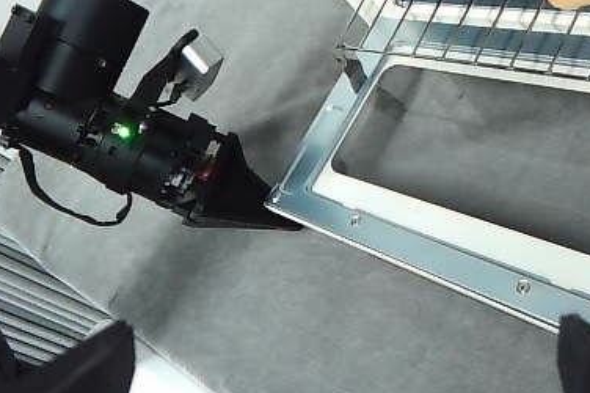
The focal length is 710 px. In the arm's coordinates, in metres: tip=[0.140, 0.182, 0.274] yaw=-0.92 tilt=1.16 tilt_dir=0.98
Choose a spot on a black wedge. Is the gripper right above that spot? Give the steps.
Black wedge: at (242, 208)
Where the gripper would land: below the picture
Gap right in the picture ≈ -0.229 m
Gap up in the picture ≈ 0.235 m
Picture right, in the arm's axes = (cos(yaw), sin(yaw)) = (cos(-0.92), sin(-0.92)) = (0.606, -0.796)
Picture up, in the arm's axes = (-sin(yaw), cos(yaw)) = (0.796, 0.606)
Move = gap right * picture right + gap up * picture up = -0.229 * (0.606, -0.796) + 0.235 * (0.796, 0.606) = (0.048, 0.325) m
New position = tip + move = (0.140, 0.182) + (0.048, 0.325) = (0.188, 0.507) m
Distance to move = sqrt(0.048^2 + 0.325^2) = 0.329 m
Lined up (within 0.02 m)? 0.329 >= 0.02, so no
